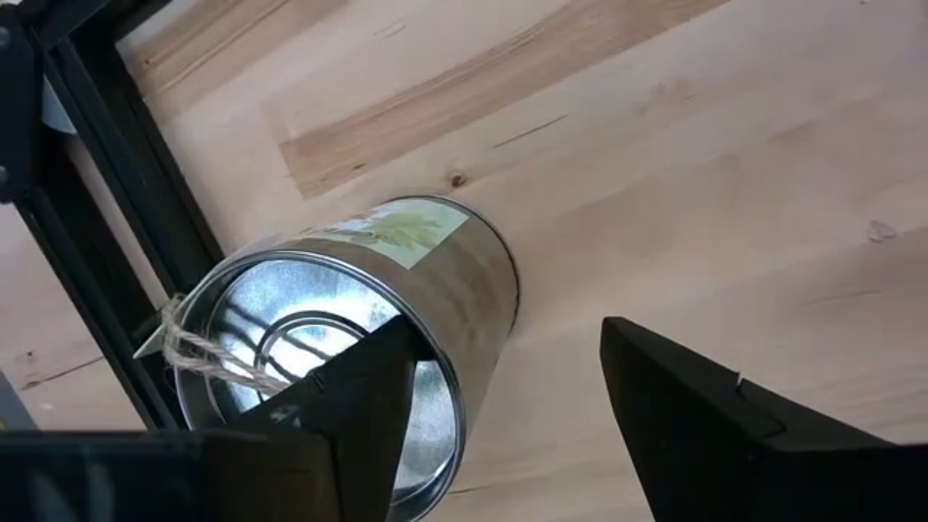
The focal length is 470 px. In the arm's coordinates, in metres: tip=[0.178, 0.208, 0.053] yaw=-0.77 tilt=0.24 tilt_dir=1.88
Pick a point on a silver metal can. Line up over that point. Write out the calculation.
Silver metal can: at (411, 260)
Going straight down, the gripper lands at: (537, 265)
Error right in the image: about -0.026 m
Error up in the image: about 0.018 m
Image right, in the arm's axes = (cos(yaw), sin(yaw)) = (cos(-0.77), sin(-0.77)) = (0.718, -0.696)
Image up, in the arm's axes = (-sin(yaw), cos(yaw)) = (0.696, 0.718)
Move = error right * image right + error up * image up = -0.026 * (0.718, -0.696) + 0.018 * (0.696, 0.718) = (-0.006, 0.031) m
New position = tip + move = (0.178, 0.208) + (-0.006, 0.031) = (0.172, 0.239) m
Distance to move = sqrt((-0.006)^2 + 0.031^2) = 0.032 m
Lined up to begin with (within 0.02 m)? 0.032 >= 0.02, so no
